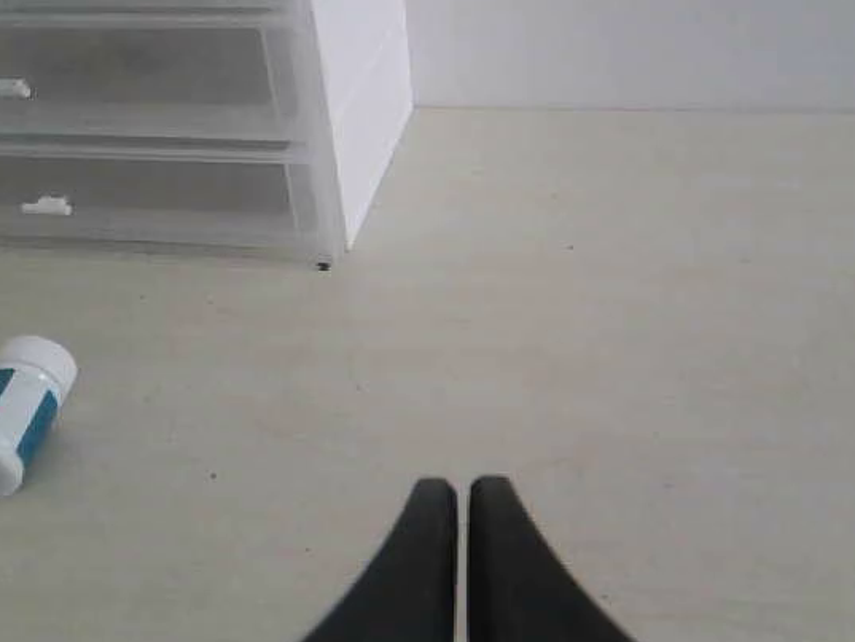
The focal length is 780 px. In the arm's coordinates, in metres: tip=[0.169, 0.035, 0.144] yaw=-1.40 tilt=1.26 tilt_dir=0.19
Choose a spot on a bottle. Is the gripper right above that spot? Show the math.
Bottle: pixel (11, 410)
Going straight down, the gripper lands: below the picture
Gap right in the picture ≈ -0.198 m
Gap up in the picture ≈ 0.168 m
Picture right, in the arm's axes = (cos(yaw), sin(yaw)) = (cos(-1.40), sin(-1.40)) = (0.170, -0.985)
Picture up, in the arm's axes = (-sin(yaw), cos(yaw)) = (0.985, 0.170)
Move = gap right × picture right + gap up × picture up = -0.198 × (0.170, -0.985) + 0.168 × (0.985, 0.170) = (0.132, 0.224) m
Goal = tip + move = (0.169, 0.035) + (0.132, 0.224) = (0.301, 0.259) m
Length of the move = √(0.132² + 0.224²) = 0.260 m
Lined up (within 0.02 m)? 0.260 ≥ 0.02, so no
